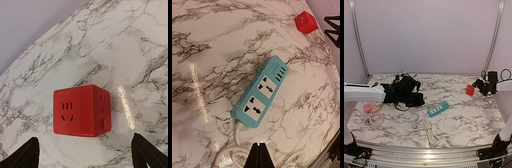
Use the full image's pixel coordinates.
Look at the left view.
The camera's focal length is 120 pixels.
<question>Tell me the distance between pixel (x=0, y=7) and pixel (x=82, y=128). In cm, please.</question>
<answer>around 32.2 cm</answer>
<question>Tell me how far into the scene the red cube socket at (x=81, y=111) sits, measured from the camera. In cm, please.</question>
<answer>around 13.1 cm</answer>
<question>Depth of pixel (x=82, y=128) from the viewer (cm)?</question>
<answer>around 12.6 cm</answer>
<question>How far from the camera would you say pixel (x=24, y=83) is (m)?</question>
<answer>around 0.309 m</answer>
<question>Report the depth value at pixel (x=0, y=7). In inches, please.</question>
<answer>around 8.2 in</answer>
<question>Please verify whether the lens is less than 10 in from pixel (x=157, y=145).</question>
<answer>yes</answer>
